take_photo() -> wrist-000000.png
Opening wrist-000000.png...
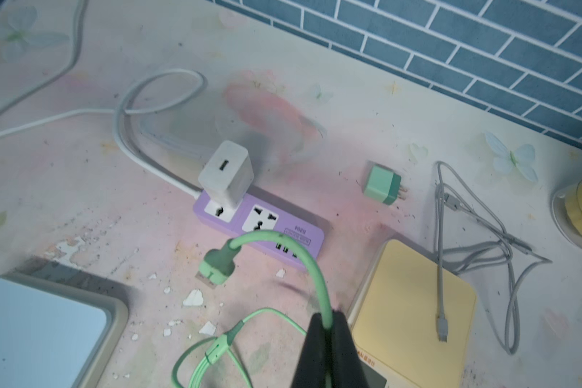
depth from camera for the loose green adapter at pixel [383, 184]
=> 36.2 cm
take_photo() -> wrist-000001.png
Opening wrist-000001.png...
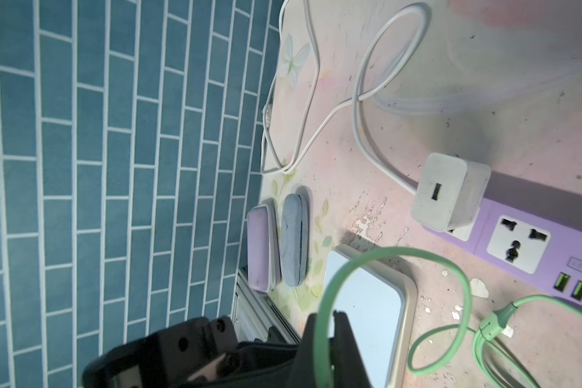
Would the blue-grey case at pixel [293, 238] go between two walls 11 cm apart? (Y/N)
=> Y
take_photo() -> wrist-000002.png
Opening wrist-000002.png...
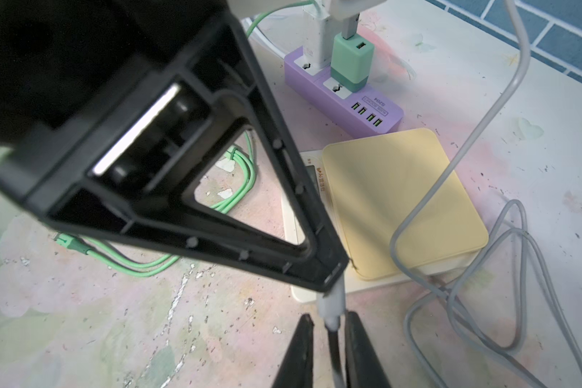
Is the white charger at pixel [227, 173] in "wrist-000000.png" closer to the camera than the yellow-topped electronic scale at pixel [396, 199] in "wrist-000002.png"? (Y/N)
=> N
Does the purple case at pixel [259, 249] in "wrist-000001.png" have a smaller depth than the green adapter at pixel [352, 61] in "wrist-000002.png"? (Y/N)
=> N
